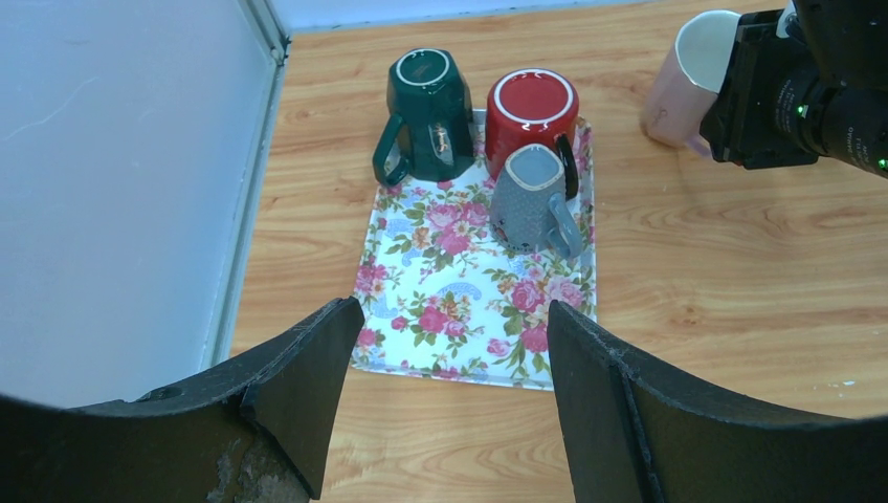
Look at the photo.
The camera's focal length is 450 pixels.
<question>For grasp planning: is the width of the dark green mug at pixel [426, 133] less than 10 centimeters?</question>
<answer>Yes</answer>
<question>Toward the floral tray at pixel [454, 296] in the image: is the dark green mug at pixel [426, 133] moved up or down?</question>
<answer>down</answer>
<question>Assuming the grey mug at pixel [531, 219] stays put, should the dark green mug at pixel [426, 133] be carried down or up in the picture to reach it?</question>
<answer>down</answer>
